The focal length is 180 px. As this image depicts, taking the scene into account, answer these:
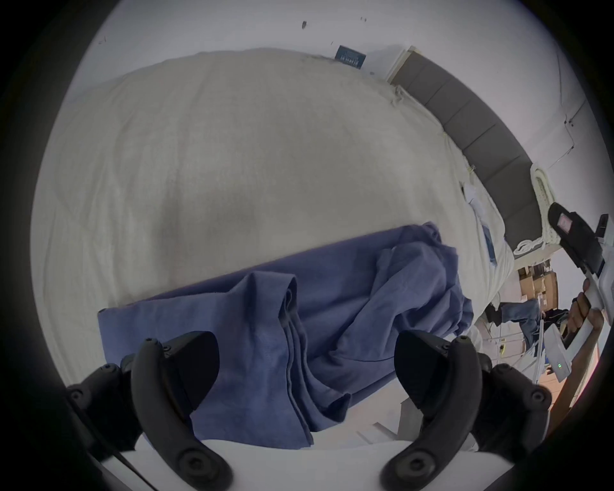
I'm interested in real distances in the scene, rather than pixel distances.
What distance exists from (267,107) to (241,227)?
0.791 ft

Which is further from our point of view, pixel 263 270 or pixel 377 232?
pixel 377 232

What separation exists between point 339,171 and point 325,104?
0.696 ft

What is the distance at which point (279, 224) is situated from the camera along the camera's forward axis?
194 millimetres

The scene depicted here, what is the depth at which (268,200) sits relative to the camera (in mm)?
198

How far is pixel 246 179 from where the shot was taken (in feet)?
0.650

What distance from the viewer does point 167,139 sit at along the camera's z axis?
178 millimetres

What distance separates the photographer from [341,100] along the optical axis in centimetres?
35.4

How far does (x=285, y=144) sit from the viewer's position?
237 mm

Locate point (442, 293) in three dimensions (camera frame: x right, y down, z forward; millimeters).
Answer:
(184, 65, 199)

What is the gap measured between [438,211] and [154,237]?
475 millimetres

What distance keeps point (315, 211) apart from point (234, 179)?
10.4cm

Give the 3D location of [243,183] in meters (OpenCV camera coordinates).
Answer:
(-0.074, -0.074, 0.195)

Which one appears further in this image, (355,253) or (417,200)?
(417,200)

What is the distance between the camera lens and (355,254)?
0.685 feet

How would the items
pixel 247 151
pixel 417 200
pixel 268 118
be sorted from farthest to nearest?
pixel 417 200 > pixel 268 118 > pixel 247 151

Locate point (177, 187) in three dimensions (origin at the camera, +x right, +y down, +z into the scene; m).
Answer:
(-0.148, -0.067, 0.166)

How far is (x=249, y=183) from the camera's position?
197 mm

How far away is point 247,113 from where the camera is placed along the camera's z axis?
239 millimetres

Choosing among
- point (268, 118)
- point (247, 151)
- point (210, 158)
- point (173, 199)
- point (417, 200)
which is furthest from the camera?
point (417, 200)

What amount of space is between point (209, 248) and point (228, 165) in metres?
0.108

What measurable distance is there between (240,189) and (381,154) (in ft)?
0.913

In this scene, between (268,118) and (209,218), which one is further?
(268,118)
